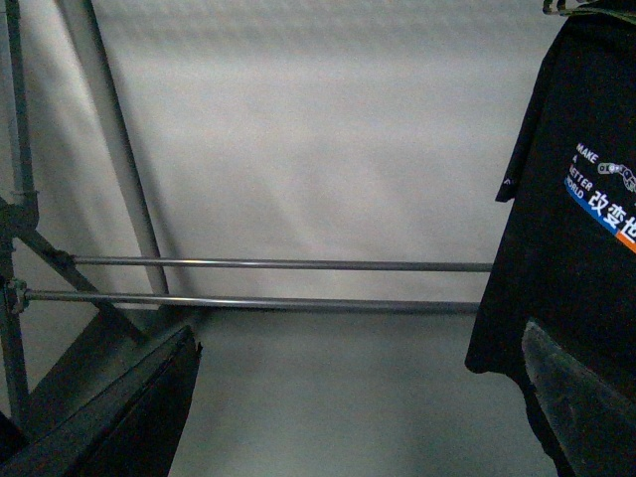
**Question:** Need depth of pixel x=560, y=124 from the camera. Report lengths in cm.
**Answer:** 63.8 centimetres

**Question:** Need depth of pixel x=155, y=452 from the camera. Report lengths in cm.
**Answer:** 8.1 centimetres

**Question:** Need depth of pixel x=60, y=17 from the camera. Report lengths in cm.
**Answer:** 108.7 centimetres

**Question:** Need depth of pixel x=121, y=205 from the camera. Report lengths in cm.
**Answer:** 142.1 centimetres

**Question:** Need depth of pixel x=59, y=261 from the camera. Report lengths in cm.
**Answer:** 113.6 centimetres

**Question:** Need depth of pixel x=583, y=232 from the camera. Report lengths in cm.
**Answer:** 61.7 centimetres

